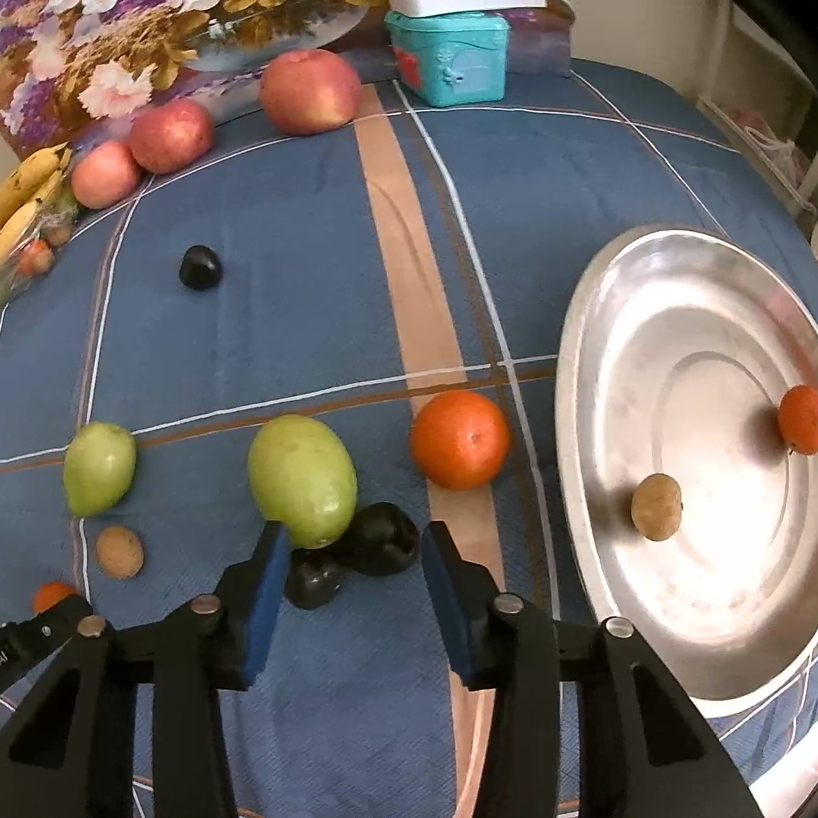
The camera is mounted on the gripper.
In the image, the dark fruit at pixel (379, 543) is, relative to the small brown fruit at pixel (655, 509), on the left.
The side of the image the orange at pixel (460, 438) must move toward to reach the steel bowl at pixel (649, 373) is the right.
Vertical direction in the photo, the steel bowl at pixel (649, 373) to the small brown fruit at pixel (655, 509): down.
